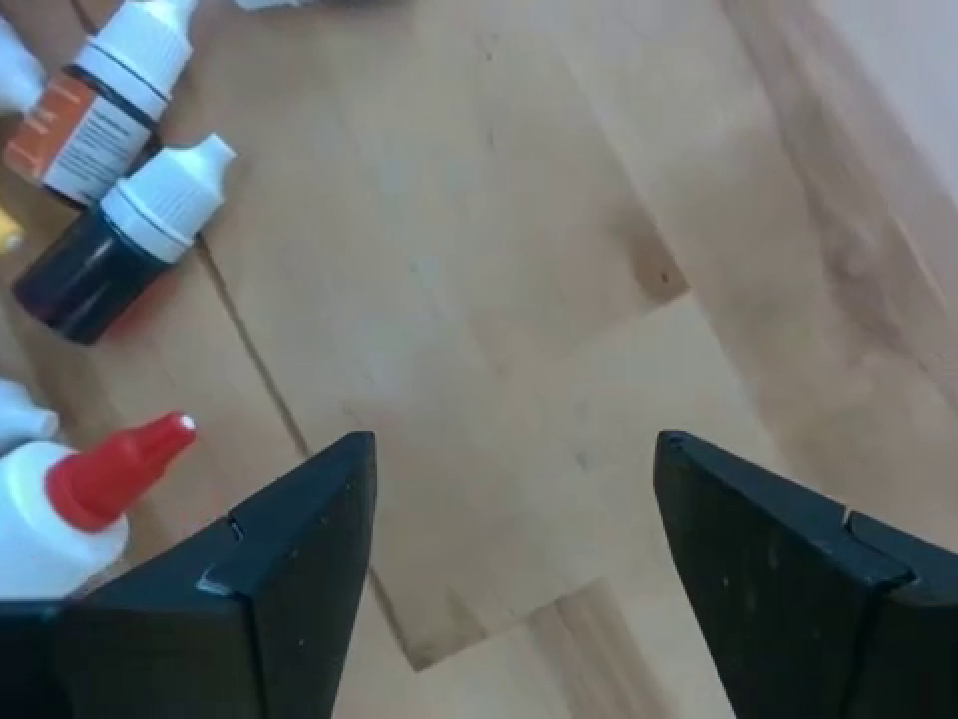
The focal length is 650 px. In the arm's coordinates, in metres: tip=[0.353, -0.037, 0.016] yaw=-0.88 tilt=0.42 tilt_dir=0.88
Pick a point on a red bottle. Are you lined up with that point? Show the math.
Red bottle: at (2, 536)
Going straight down, the gripper lands at: (530, 454)
Gap right in the picture: about -0.090 m
Gap up in the picture: about -0.013 m
Picture right, in the arm's axes = (cos(yaw), sin(yaw)) = (cos(-0.88), sin(-0.88)) = (0.637, -0.771)
Picture up, in the arm's axes = (-sin(yaw), cos(yaw)) = (0.771, 0.637)
Move = gap right * picture right + gap up * picture up = -0.090 * (0.637, -0.771) + (-0.013) * (0.771, 0.637) = (-0.067, 0.061) m
Target = tip + move = (0.353, -0.037) + (-0.067, 0.061) = (0.286, 0.024) m
Distance to move = sqrt((-0.067)^2 + 0.061^2) = 0.091 m
Lined up (within 0.02 m)? 0.091 >= 0.02, so no
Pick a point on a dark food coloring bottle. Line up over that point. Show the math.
Dark food coloring bottle: at (126, 240)
Going straight down, the gripper lands at: (530, 454)
Gap right in the picture: about -0.078 m
Gap up in the picture: about 0.041 m
Picture right, in the arm's axes = (cos(yaw), sin(yaw)) = (cos(-0.88), sin(-0.88)) = (0.637, -0.771)
Picture up, in the arm's axes = (-sin(yaw), cos(yaw)) = (0.771, 0.637)
Move = gap right * picture right + gap up * picture up = -0.078 * (0.637, -0.771) + 0.041 * (0.771, 0.637) = (-0.018, 0.086) m
Target = tip + move = (0.353, -0.037) + (-0.018, 0.086) = (0.335, 0.049) m
Distance to move = sqrt((-0.018)^2 + 0.086^2) = 0.088 m
Lined up before the move (within 0.02 m)? 0.088 >= 0.02, so no
